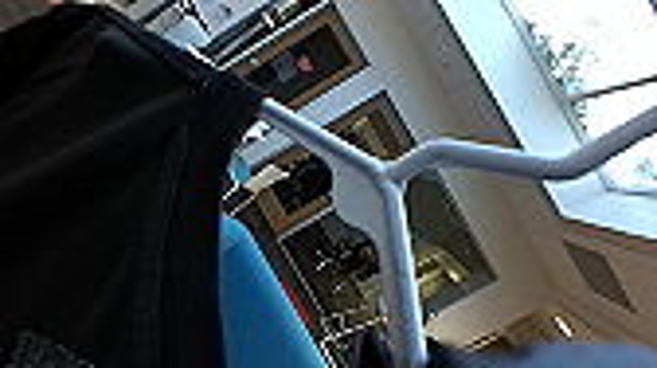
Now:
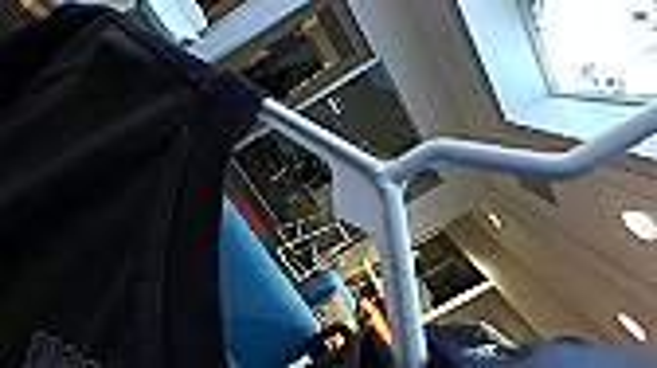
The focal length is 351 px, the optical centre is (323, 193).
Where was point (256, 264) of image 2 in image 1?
[296, 337]
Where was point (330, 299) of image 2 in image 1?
out of view
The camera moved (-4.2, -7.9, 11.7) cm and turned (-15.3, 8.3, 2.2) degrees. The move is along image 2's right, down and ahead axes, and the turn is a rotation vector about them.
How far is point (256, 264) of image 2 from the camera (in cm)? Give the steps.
Same point in image 1: (296, 337)
Lens distortion: small
With the camera's turn undone = (296, 337) rotated by (15.3, -8.3, -2.2) degrees = (251, 240)
Disparity in y = 240 - 264 = -24 px
Pixels from centre = 240 - 193 = 47 px
Depth = (focal length * move down - pixels from centre * move ahead) / disparity = (351 * (-7.9) - 47 * 11.7) / (-24) = (-2772.9 - 549.9) / (-24) = -3322.8 / (-24) = 138.5 cm
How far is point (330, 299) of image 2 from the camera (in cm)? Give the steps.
Same point in image 1: out of view, so can't triangulate
Depth ~ 216.8 cm
